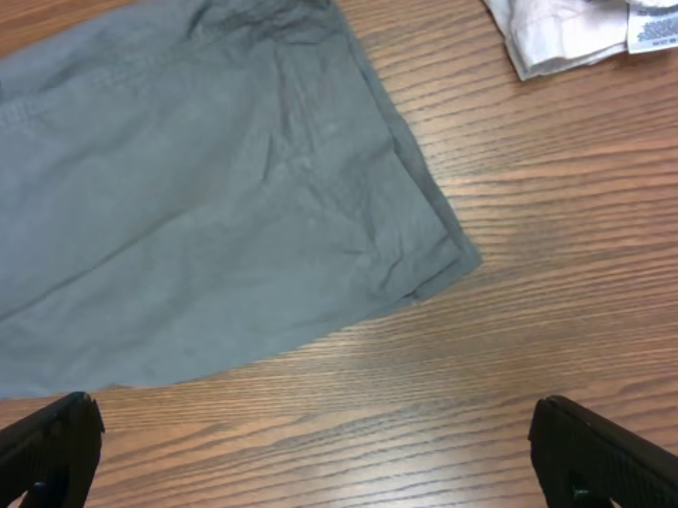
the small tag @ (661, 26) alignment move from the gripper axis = Right 21.9cm and up 8.1cm.
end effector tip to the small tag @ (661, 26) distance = 34.5cm.
